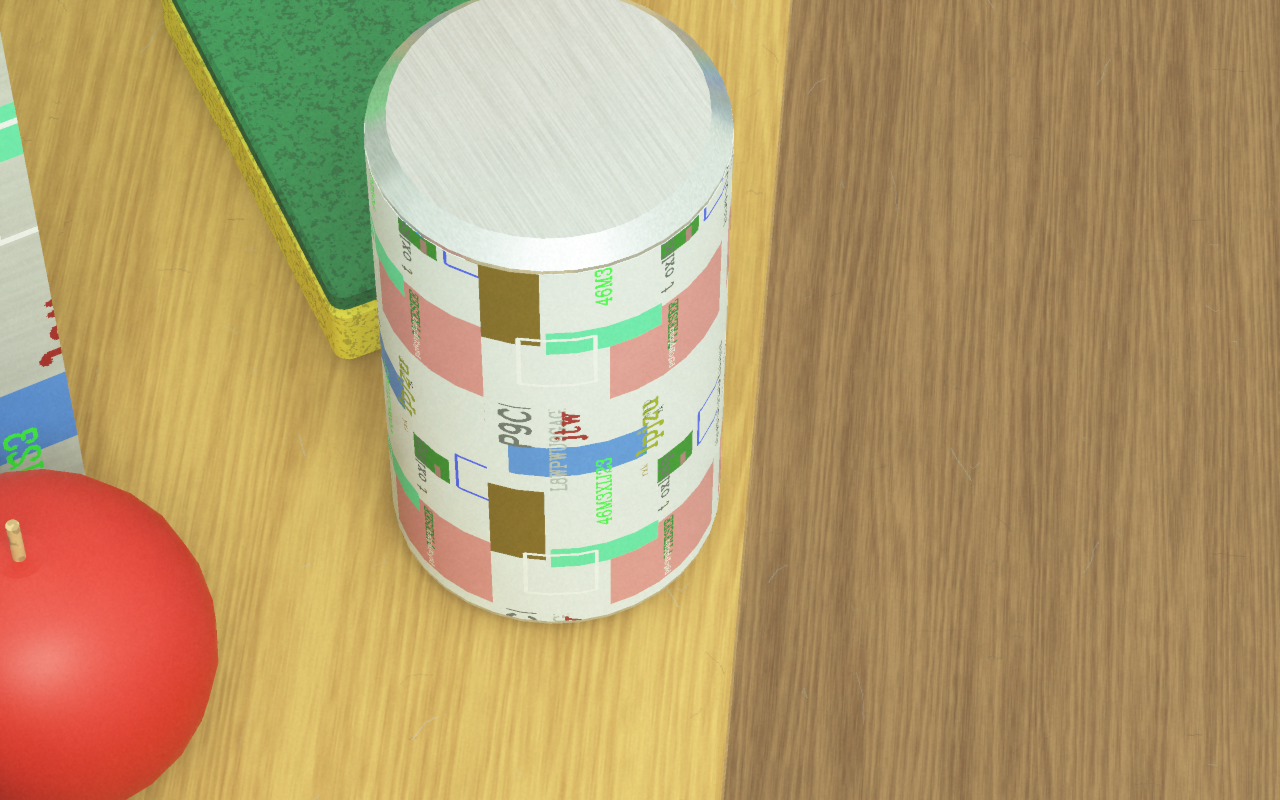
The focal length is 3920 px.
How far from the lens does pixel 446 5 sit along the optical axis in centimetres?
84.1

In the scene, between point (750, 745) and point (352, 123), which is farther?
point (750, 745)

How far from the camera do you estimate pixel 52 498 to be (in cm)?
72.4

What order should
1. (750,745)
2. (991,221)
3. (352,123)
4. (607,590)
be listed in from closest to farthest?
1. (607,590)
2. (352,123)
3. (750,745)
4. (991,221)

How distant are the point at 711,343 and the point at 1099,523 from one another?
44.03 inches

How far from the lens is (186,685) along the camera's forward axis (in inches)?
28.50

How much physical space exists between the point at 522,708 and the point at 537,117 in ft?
0.43

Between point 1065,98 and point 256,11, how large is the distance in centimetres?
117.9

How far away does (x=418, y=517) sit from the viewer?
76.7 cm

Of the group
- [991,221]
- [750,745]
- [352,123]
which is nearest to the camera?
[352,123]

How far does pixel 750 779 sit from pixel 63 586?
105.6 centimetres

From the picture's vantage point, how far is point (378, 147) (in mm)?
694

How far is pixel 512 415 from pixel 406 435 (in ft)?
0.12

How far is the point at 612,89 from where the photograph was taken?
2.296ft

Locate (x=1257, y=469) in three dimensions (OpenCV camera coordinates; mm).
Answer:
(291, 33, 1846)

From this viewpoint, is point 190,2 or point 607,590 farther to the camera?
point 190,2

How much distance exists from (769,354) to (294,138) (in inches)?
42.27

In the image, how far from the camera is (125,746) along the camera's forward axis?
71.7cm

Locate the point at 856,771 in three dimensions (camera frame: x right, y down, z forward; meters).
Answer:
(0.097, 0.166, 1.749)

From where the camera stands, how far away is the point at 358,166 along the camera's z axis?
0.81 meters

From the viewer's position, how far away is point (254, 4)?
2.759 feet

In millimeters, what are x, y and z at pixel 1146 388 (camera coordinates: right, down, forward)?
(242, -5, 1874)

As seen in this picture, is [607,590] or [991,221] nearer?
[607,590]
